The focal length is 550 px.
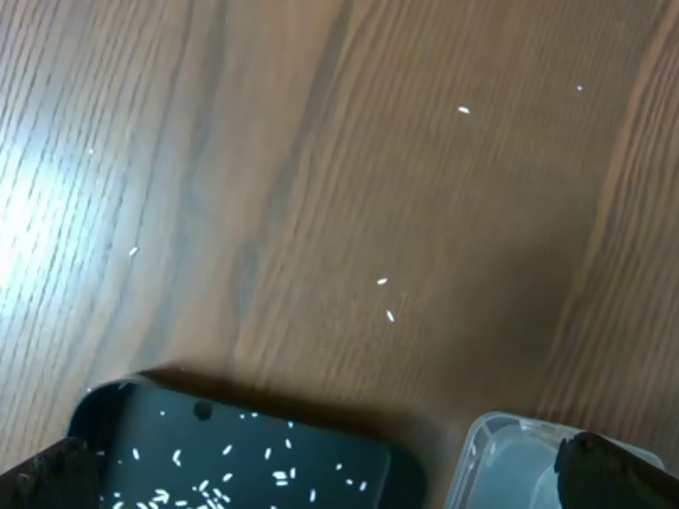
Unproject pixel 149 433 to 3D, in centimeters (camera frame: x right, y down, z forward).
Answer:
(-10.6, 10.0, 29.7)

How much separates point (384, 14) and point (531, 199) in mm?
140

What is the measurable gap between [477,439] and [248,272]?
17.5cm

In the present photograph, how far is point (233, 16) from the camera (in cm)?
30.3

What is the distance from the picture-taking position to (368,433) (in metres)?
0.325

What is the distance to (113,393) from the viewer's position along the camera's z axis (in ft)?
0.957

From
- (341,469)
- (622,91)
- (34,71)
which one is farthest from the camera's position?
(622,91)

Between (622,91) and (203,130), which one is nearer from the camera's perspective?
(203,130)

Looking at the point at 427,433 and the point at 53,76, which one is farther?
the point at 427,433

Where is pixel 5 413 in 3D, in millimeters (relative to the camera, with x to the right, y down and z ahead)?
(-181, 86, 286)

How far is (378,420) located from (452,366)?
0.183ft

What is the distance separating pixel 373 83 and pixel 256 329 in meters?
0.156

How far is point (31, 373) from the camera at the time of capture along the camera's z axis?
28.8cm

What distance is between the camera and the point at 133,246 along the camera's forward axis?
29.6 centimetres

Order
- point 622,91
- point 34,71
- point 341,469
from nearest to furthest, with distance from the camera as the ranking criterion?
point 34,71 → point 341,469 → point 622,91

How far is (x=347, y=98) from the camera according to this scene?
0.316m

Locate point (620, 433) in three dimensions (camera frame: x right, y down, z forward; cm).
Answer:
(18.4, 11.8, 35.7)

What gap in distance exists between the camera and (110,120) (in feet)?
0.958

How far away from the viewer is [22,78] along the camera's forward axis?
11.14 inches

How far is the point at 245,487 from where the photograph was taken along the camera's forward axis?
0.309 m

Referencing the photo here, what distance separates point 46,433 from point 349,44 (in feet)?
0.902

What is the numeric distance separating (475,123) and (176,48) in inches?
6.95
